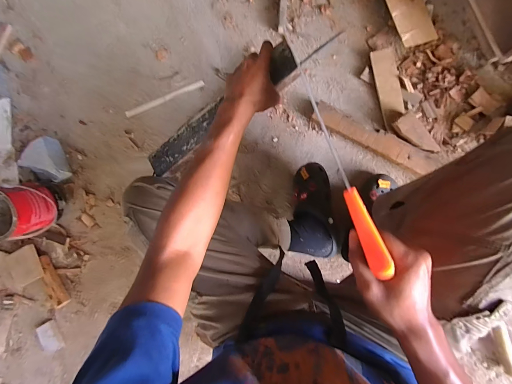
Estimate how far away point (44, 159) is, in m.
0.82
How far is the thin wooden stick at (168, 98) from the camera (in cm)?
84.4
